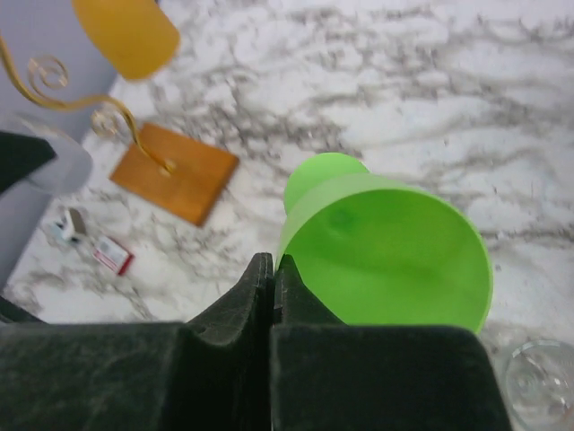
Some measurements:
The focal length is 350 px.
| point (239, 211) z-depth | 51.0 centimetres |
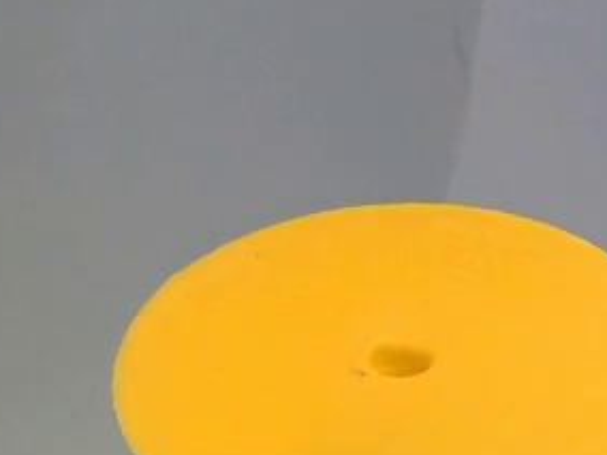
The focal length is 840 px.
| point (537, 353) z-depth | 10.8 centimetres |
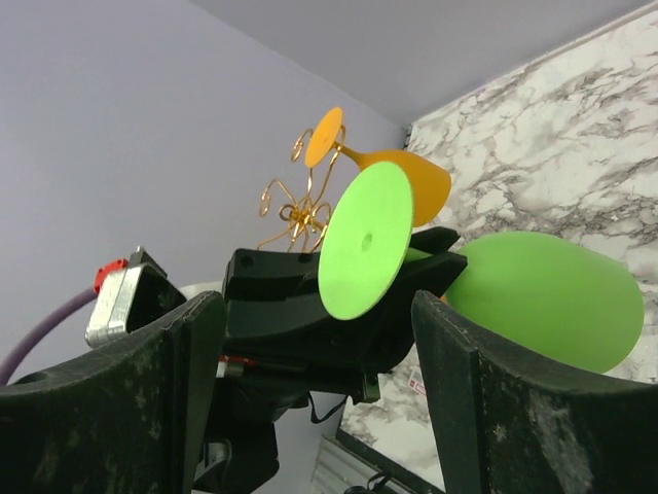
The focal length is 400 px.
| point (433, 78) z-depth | 81.9 centimetres |
